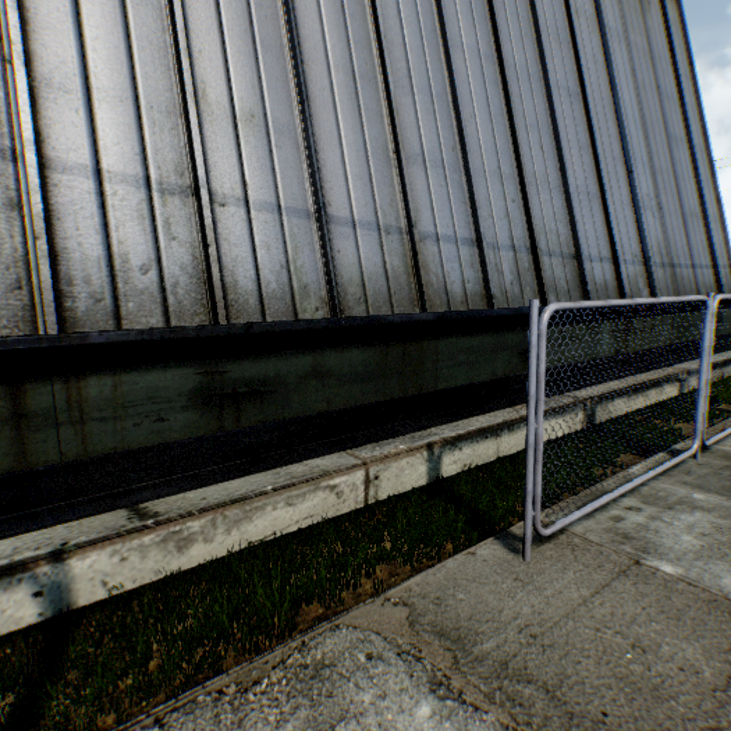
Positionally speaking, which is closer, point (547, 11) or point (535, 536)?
point (535, 536)

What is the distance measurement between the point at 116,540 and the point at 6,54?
4.26 meters

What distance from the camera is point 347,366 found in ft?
18.3

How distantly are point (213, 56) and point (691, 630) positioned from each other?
6.78 metres

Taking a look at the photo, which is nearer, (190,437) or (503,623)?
(503,623)

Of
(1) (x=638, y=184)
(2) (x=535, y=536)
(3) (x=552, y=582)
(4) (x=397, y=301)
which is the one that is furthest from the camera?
(1) (x=638, y=184)

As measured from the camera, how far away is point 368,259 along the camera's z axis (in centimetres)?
582

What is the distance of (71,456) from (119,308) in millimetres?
1381

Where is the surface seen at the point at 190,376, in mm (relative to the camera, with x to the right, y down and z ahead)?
(-1768, 107, 4451)

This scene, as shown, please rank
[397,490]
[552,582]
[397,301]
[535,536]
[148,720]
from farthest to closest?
[397,301] > [397,490] > [535,536] > [552,582] > [148,720]

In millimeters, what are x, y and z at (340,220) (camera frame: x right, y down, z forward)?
(-324, -1848, 5636)

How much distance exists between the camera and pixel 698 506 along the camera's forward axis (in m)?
4.78

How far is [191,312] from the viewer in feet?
14.6

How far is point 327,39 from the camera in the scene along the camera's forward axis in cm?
586

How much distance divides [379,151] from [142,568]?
5.65 metres

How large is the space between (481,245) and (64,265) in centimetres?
559

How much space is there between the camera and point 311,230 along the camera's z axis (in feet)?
17.6

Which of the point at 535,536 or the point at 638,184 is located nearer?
the point at 535,536

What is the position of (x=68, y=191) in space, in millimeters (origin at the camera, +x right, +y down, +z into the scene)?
(-2678, -1574, 3948)

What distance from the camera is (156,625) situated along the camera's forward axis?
3242 millimetres

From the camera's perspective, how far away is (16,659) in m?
2.91

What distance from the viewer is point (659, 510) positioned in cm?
471

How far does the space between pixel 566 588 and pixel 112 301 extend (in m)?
4.55
